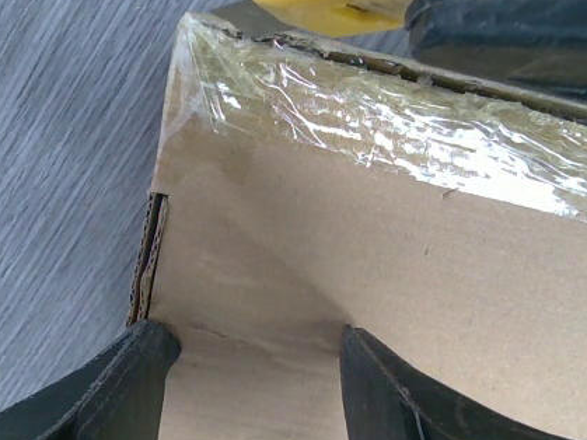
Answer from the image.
The distance from the fingertips to the box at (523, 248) is 7.5 centimeters.
